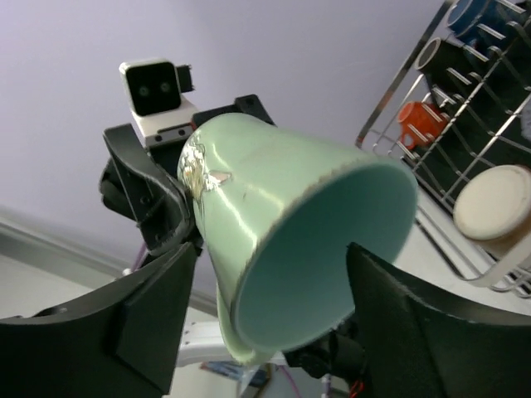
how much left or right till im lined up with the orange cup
From here, 229mm right.
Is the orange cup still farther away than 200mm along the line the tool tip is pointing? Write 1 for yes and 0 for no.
1
